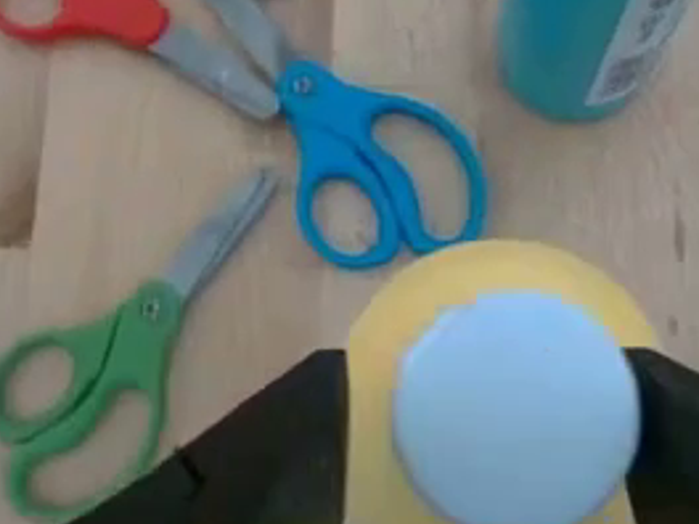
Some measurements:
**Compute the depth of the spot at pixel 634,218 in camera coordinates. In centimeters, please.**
approximately 25.3 cm

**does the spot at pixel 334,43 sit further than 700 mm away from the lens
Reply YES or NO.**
NO

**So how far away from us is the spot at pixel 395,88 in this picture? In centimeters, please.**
approximately 26.9 cm

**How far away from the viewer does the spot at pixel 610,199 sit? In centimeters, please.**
approximately 25.5 cm

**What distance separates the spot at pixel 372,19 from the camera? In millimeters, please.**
approximately 274 mm

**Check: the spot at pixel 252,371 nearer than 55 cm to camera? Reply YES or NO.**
YES

